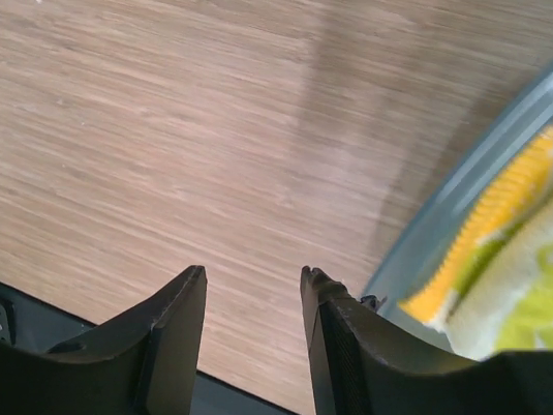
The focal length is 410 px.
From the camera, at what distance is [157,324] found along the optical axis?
86 millimetres

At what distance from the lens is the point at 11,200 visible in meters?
0.33

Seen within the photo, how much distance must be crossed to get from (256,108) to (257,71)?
0.066ft

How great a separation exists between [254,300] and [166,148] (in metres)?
0.13

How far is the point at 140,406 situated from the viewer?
0.07m

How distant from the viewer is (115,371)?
0.06 metres

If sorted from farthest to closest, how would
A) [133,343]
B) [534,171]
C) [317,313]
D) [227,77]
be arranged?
[227,77]
[534,171]
[317,313]
[133,343]

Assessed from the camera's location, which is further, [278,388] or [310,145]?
[278,388]

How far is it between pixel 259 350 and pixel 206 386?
78 mm

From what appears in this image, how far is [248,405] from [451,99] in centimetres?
29.3

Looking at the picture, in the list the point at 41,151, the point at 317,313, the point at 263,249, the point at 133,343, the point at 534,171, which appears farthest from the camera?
the point at 41,151

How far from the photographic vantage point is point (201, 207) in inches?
10.96

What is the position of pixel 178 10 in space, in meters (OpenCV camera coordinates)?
(-0.055, -0.109, 0.226)

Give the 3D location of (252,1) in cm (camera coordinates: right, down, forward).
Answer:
(-1.3, -10.7, 21.3)

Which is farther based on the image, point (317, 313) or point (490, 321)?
point (490, 321)

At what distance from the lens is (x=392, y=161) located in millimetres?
227

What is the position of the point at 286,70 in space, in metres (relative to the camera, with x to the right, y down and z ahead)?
(0.005, -0.074, 0.223)

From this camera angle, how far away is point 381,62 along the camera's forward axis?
8.19 inches

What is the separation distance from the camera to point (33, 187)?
31.8 centimetres

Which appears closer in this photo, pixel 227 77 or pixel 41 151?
pixel 227 77

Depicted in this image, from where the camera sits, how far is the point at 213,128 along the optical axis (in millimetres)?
250

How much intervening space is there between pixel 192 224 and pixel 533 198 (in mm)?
203

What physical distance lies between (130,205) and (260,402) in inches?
7.97
